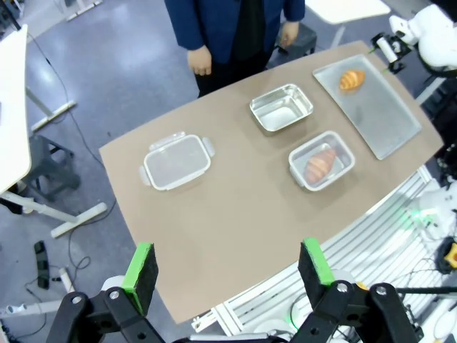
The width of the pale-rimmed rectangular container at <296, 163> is 0.141m.
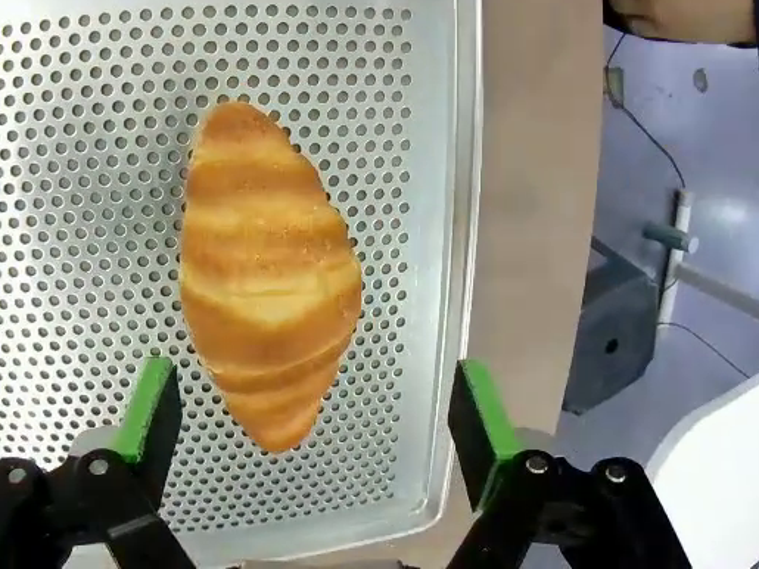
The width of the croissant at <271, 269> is 0.066m.
